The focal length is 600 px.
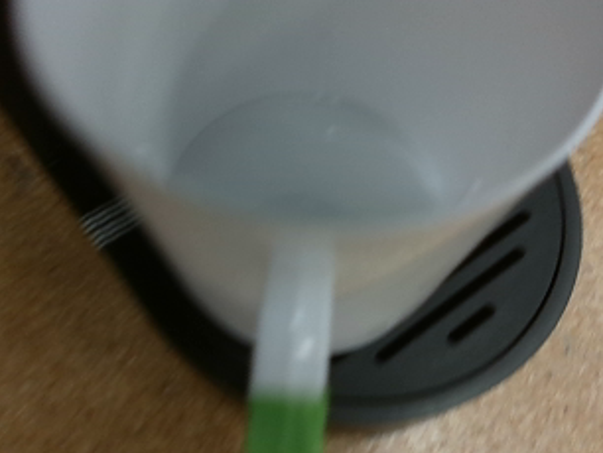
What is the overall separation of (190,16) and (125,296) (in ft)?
0.283

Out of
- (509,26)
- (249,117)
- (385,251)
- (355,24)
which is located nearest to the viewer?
(385,251)

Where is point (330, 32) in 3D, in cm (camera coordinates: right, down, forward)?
(0.6, -4.3, 13.4)

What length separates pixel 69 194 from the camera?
0.151m

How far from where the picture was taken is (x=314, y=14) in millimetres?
130

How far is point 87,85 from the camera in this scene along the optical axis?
0.291ft

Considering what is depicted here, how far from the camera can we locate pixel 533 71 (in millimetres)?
93

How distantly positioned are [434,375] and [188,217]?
8.7 centimetres

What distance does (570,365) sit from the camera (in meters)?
0.168

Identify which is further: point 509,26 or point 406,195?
point 406,195

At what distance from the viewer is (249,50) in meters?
0.135

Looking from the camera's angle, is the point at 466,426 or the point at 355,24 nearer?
the point at 355,24

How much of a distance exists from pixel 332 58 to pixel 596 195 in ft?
0.337

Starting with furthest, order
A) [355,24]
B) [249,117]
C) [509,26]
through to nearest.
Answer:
[249,117]
[355,24]
[509,26]

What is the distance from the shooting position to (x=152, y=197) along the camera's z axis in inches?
2.68

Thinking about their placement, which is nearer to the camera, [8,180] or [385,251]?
[385,251]

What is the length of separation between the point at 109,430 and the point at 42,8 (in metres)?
0.116

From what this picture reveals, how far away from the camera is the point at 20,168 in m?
0.187

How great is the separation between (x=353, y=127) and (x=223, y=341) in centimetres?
6.1

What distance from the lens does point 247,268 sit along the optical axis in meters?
0.079

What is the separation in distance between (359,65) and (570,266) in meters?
0.070

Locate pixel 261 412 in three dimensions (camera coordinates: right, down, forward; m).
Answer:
(-0.004, 0.019, 0.061)

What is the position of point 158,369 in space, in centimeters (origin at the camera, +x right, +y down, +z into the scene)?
(-3.8, 3.8, 16.4)
